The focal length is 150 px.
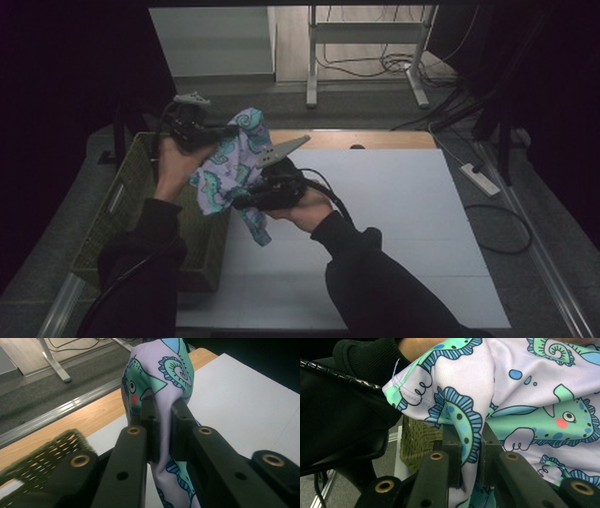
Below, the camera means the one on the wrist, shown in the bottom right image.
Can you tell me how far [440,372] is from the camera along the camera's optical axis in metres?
0.08

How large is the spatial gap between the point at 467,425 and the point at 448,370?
0.03m

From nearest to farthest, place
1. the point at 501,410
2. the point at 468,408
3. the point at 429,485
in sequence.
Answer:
the point at 429,485 < the point at 468,408 < the point at 501,410

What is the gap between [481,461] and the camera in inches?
3.07

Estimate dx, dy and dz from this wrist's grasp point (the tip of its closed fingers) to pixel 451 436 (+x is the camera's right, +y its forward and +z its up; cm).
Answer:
(-0.8, -2.6, 0.1)

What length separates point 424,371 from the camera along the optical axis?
8.9 centimetres

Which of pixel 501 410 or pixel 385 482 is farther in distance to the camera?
pixel 501 410

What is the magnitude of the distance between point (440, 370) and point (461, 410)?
0.083ft

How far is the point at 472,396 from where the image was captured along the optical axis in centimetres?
8.0

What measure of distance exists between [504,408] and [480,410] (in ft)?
0.14

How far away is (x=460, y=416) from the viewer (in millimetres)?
80

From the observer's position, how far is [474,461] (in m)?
0.08

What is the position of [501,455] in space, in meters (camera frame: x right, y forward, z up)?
(0.024, 0.070, -0.015)

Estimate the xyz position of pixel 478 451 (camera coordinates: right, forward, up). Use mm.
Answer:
(15, 80, -15)

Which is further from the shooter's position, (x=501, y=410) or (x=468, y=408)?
(x=501, y=410)

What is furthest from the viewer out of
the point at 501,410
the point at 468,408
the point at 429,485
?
the point at 501,410

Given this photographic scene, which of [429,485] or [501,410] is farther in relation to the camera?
[501,410]

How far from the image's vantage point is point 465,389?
8.0 cm

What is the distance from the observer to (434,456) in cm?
7.2

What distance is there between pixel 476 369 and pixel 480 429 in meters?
0.03

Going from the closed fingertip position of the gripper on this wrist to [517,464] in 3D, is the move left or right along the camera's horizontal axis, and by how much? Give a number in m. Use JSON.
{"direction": "right", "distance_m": 0.020}

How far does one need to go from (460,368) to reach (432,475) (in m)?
0.06

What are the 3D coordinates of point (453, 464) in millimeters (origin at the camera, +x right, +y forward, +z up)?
(2, 78, -21)

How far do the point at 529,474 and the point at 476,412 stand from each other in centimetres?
3.7

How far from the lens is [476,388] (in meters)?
0.08

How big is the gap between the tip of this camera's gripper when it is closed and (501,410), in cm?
3.4
